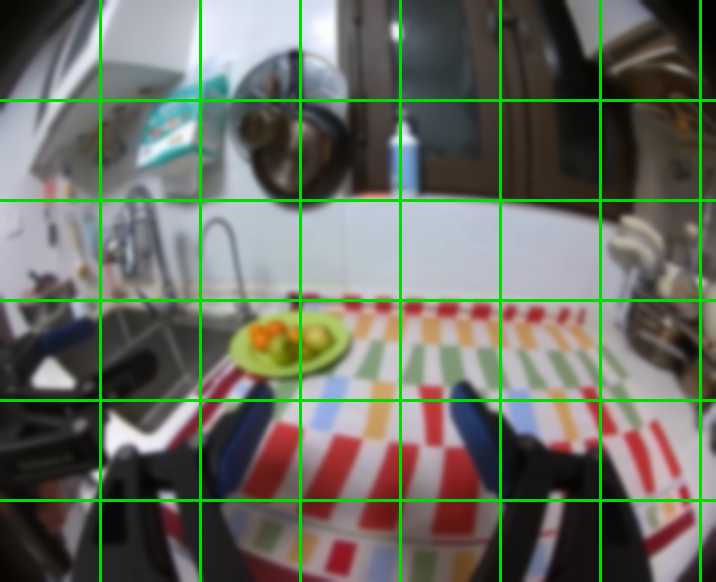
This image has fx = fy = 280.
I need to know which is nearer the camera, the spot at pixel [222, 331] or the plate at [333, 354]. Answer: I'd say the plate at [333, 354].
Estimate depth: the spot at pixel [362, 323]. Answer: About 0.572 m from the camera.
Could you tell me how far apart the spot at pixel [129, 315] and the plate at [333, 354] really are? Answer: Best guess: 0.791 m.
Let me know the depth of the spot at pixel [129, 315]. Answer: Close to 0.695 m.
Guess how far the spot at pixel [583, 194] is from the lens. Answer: I'd estimate 0.459 m.
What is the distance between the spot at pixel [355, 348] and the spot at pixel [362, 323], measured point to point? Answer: Close to 0.095 m.
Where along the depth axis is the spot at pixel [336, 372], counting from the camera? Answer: It's about 0.425 m away.
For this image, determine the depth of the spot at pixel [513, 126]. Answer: The depth is 0.444 m.
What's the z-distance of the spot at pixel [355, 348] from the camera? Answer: 0.487 m or so.
